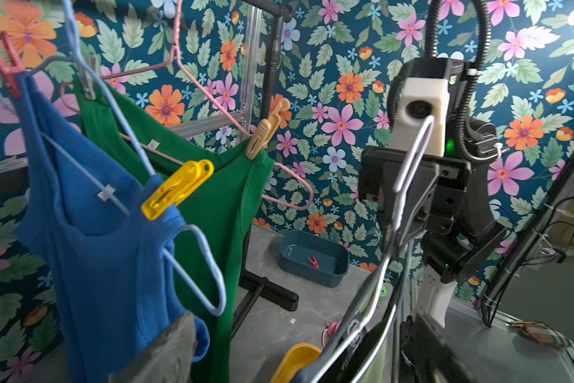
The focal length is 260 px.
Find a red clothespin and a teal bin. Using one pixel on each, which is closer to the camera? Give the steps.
Red clothespin: at (8, 70), depth ≈ 25.6 cm
Teal bin: at (301, 245), depth ≈ 102.2 cm
Depths: 25.6 < 102.2
Answer: red clothespin
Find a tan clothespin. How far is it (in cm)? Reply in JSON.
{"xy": [268, 126], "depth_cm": 27.6}
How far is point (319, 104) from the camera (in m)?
0.91
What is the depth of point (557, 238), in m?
0.80
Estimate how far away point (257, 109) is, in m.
0.99
